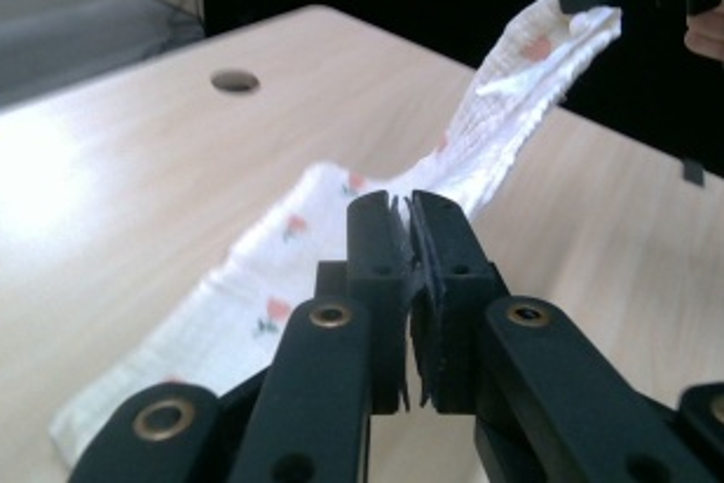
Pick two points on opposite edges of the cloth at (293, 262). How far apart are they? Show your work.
Actual size ≈ 35.1 cm
Endpoints: (55, 438), (619, 22)
Apparent size = sqrt((619 - 55)^2 + (438 - 22)^2) = 701 px
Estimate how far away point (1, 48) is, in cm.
164.4
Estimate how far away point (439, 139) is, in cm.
50.3
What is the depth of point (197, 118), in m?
0.462
